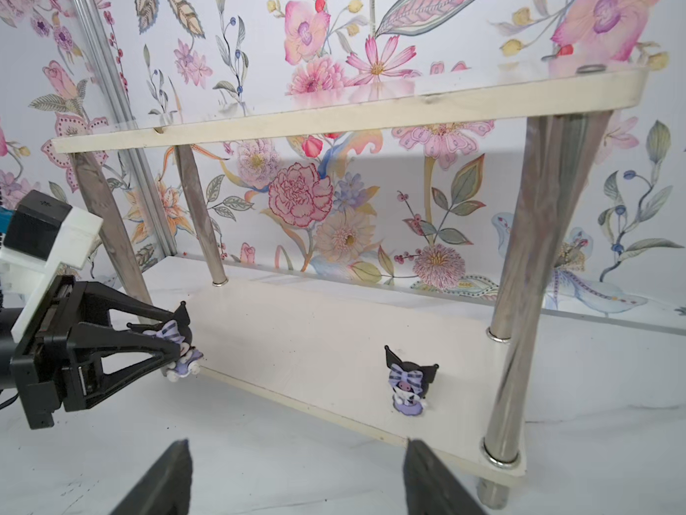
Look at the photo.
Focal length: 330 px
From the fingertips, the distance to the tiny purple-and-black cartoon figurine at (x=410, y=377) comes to two hundred forty-nine millimetres.
